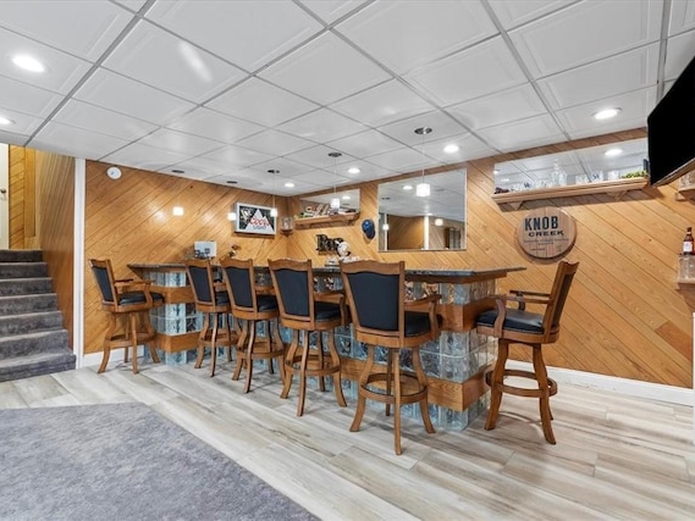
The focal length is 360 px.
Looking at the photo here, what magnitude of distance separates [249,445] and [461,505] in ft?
4.24

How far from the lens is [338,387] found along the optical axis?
9.33ft

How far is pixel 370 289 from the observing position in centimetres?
216

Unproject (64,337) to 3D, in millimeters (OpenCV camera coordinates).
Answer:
(-3326, 903, 4098)

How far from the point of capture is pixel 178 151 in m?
3.85

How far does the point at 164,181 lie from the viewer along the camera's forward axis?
4.83 meters

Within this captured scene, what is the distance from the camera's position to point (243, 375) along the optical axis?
365cm

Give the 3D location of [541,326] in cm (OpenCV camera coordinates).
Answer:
(122, 41, 226)

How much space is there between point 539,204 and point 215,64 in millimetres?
3340

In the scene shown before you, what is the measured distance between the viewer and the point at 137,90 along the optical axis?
8.09ft

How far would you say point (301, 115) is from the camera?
2938 millimetres

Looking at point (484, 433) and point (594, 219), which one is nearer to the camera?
point (484, 433)

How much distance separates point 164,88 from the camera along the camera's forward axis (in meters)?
2.44

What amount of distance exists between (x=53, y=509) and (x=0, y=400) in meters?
2.05

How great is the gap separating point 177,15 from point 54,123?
7.13 ft

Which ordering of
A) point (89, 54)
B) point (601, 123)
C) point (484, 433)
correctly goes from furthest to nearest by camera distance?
point (601, 123) > point (484, 433) > point (89, 54)

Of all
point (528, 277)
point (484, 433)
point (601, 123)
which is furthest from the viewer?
point (528, 277)

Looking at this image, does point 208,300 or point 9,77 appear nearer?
point 9,77

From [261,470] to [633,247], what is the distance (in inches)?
142

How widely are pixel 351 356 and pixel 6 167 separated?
6.76 metres

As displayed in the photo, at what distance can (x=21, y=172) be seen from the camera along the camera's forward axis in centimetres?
598

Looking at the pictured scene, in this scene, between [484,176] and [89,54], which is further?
[484,176]

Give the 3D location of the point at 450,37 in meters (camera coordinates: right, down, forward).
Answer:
(0.55, -1.21, 1.94)
